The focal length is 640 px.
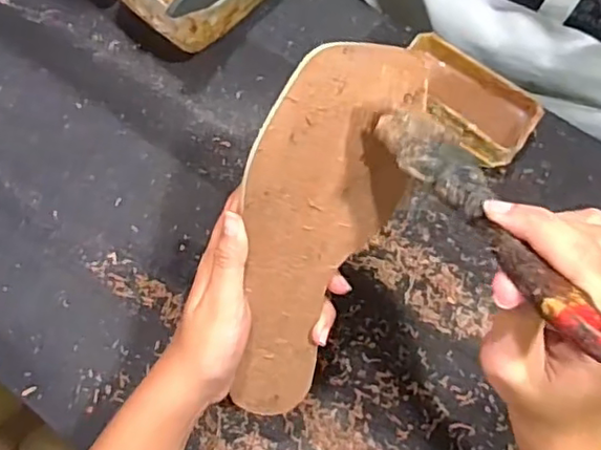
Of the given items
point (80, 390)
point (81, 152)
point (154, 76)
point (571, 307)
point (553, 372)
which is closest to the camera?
point (571, 307)

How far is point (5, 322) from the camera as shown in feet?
1.591

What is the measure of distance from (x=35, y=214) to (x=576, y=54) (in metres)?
0.593

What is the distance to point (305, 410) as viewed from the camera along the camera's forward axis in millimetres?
484

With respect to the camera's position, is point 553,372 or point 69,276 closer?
point 553,372

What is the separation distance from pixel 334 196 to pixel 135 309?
0.763 ft

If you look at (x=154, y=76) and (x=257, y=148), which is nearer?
(x=257, y=148)

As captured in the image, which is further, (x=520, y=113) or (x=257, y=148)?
(x=520, y=113)

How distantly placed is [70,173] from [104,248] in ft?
0.245

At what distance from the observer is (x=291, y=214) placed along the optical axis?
34.8 cm

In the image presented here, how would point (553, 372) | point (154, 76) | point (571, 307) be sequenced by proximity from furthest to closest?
point (154, 76) → point (553, 372) → point (571, 307)

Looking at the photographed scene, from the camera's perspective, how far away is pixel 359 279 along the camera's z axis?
1.715 feet

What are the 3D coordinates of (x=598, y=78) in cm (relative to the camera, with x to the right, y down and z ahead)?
(34.3, -17.1, 75.1)

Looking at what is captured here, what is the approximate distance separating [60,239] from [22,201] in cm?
4.9

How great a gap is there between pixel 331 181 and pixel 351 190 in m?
0.012

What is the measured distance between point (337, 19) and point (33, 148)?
11.93 inches

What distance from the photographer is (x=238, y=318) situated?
0.355 m

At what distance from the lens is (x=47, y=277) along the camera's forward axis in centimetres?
50.6

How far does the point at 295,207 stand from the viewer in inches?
13.64

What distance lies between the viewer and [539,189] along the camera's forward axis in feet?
1.848

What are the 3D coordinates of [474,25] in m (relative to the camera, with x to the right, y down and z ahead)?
(0.202, -0.233, 0.748)

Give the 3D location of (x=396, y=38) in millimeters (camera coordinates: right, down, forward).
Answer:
(91, -179, 609)

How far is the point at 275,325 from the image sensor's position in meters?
0.382
